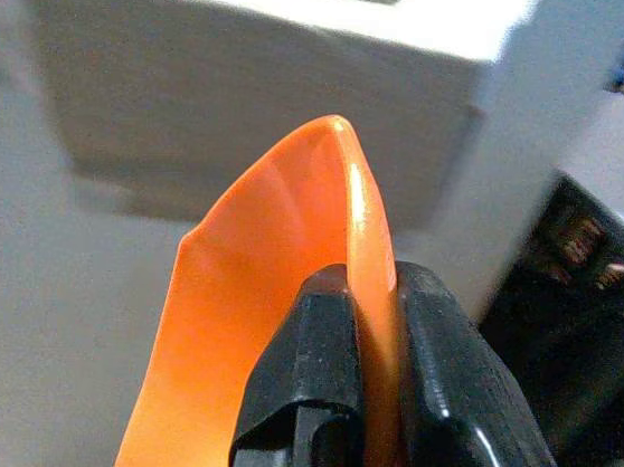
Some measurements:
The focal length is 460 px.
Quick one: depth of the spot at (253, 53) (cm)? 33.3 centimeters.
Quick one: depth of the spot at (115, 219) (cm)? 42.2 centimeters.
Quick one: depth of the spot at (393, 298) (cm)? 7.2 centimeters.
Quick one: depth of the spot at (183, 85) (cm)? 34.3 centimeters.
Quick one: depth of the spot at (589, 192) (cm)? 40.6 centimeters.
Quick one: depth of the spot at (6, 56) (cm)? 32.6 centimeters.
